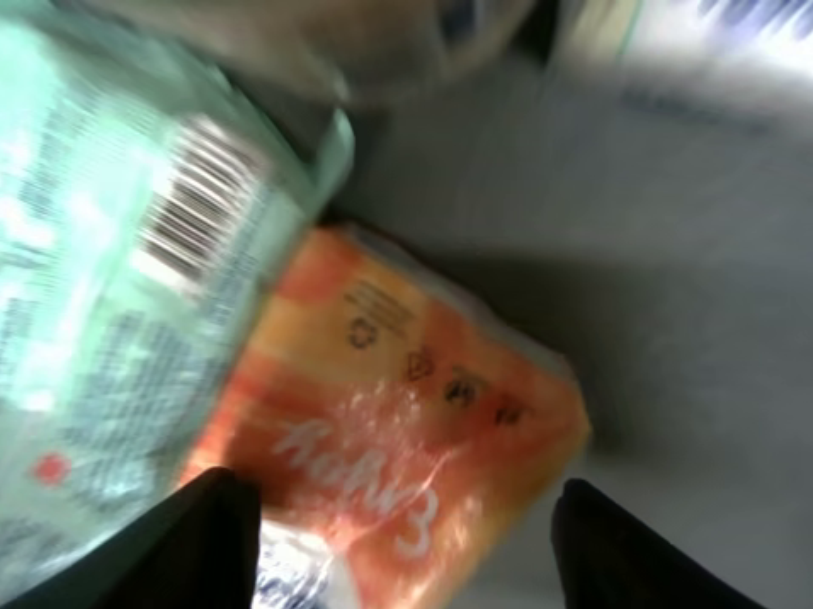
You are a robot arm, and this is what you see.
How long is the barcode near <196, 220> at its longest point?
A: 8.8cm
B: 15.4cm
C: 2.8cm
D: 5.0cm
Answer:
C
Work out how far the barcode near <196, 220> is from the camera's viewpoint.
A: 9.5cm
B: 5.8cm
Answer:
A
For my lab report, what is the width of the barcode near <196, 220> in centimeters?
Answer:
1.4cm.
